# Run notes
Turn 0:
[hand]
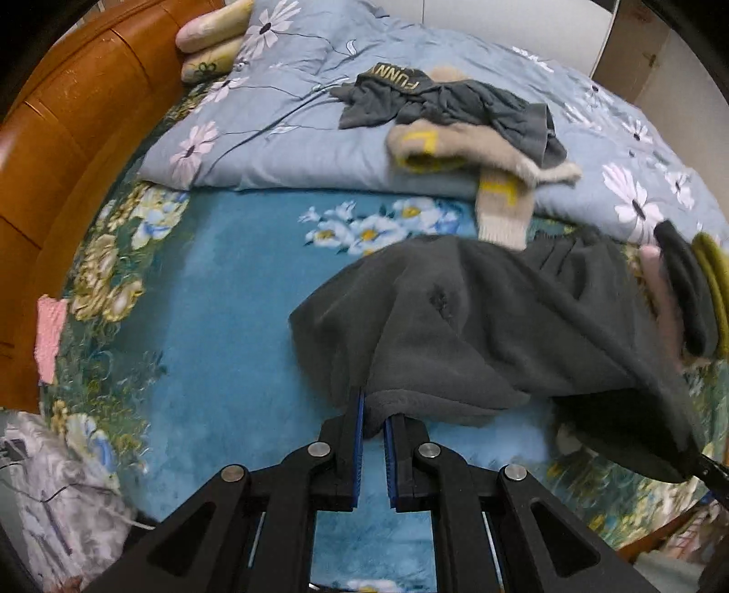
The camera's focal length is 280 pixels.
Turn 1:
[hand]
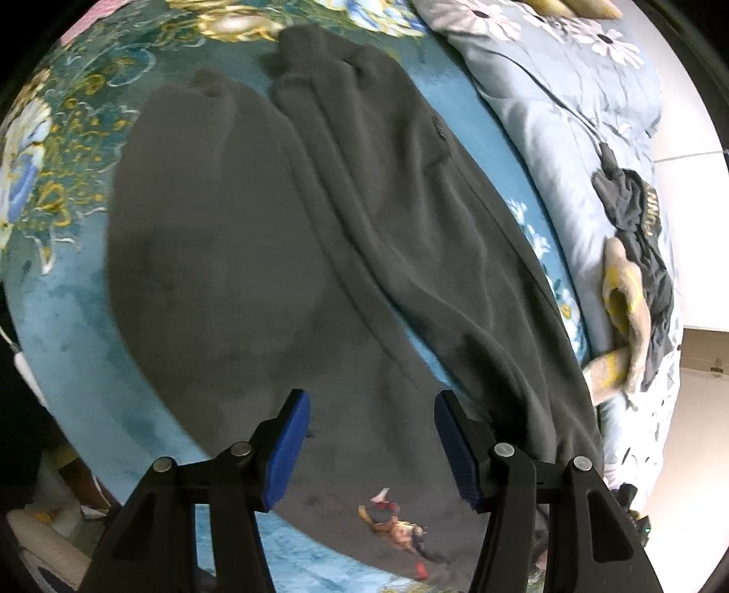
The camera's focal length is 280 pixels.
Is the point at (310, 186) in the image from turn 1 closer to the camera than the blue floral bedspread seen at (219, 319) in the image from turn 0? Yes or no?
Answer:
yes
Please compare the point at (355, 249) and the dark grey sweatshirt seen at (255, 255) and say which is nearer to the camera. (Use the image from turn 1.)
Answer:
the dark grey sweatshirt seen at (255, 255)
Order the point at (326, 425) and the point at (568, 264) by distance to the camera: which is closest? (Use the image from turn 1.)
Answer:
the point at (326, 425)
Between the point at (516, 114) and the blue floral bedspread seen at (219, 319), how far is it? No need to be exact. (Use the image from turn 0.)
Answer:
approximately 59 cm
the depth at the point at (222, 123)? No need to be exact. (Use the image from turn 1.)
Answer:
approximately 16 cm
